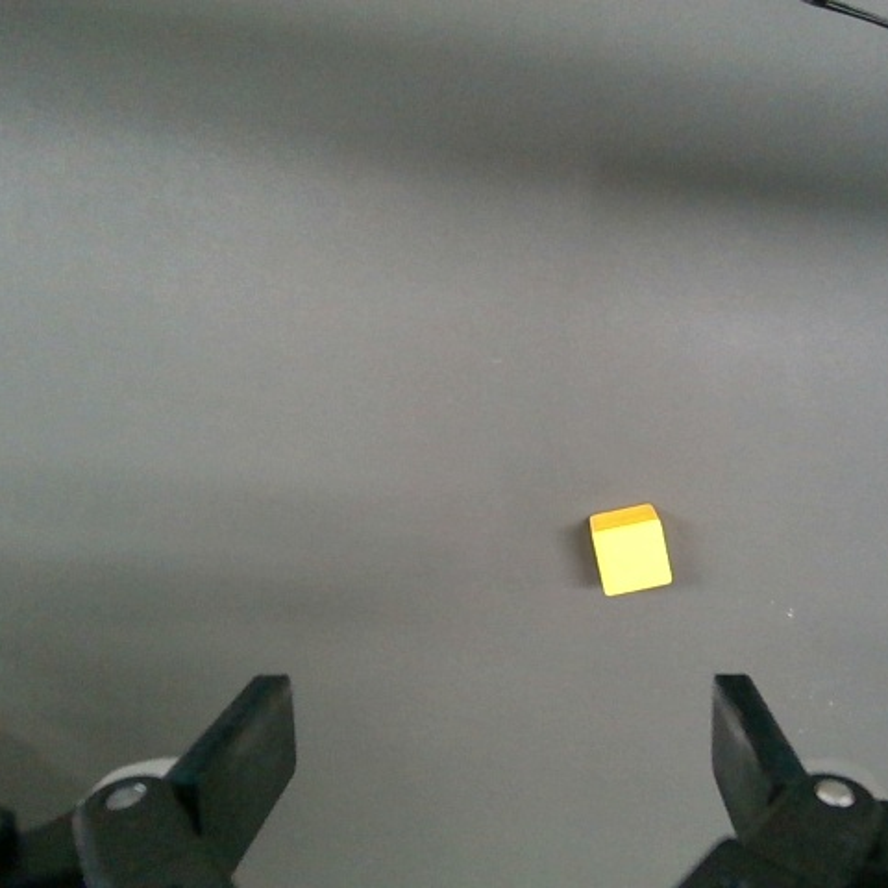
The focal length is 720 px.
Query: Jaw opening for the yellow block near column 628, row 535? (in m) Return JSON.
Result: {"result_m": 0.051}
Query: What's the range from the camera to the yellow block near column 628, row 535? (in m) Return JSON.
Result: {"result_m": 0.516}
